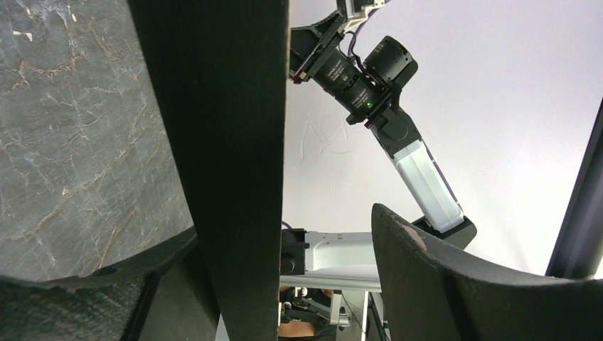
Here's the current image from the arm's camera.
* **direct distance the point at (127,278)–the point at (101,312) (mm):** 12
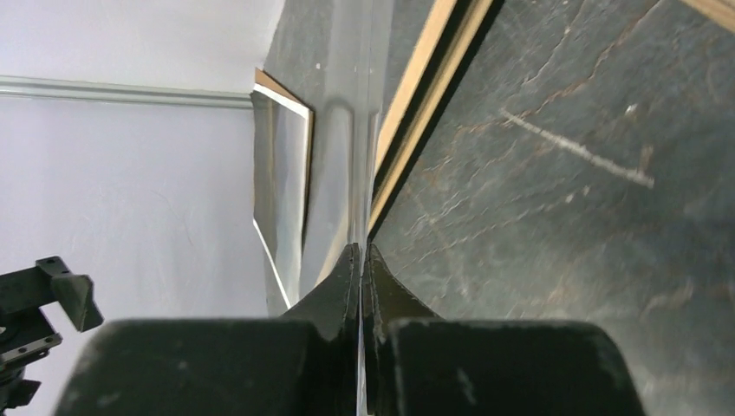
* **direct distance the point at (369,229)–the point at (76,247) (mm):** 723
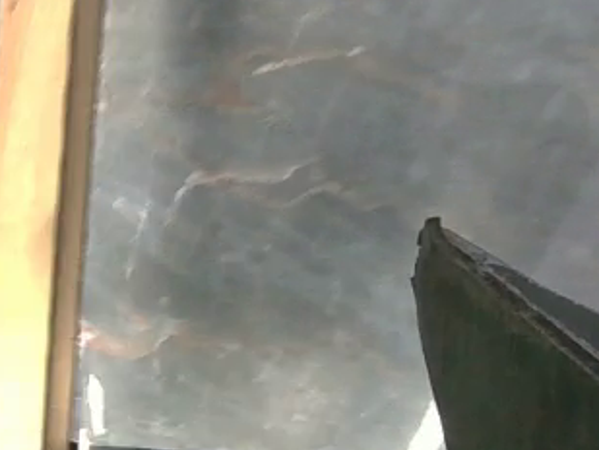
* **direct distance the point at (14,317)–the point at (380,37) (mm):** 140
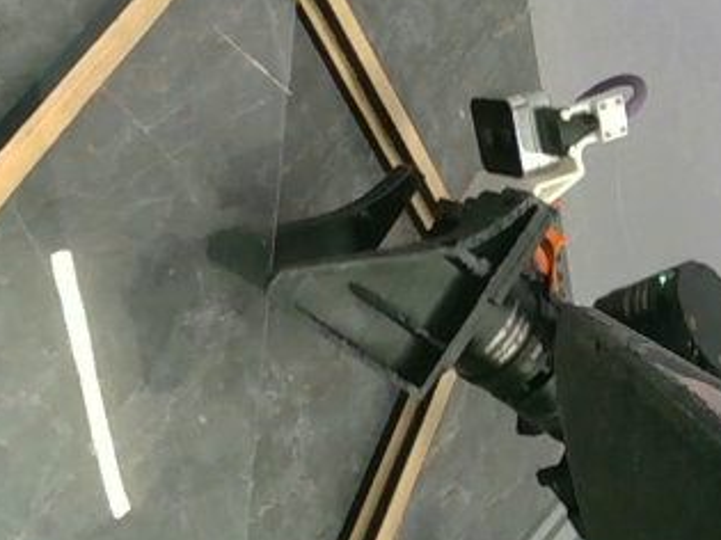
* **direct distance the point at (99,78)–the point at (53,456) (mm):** 160
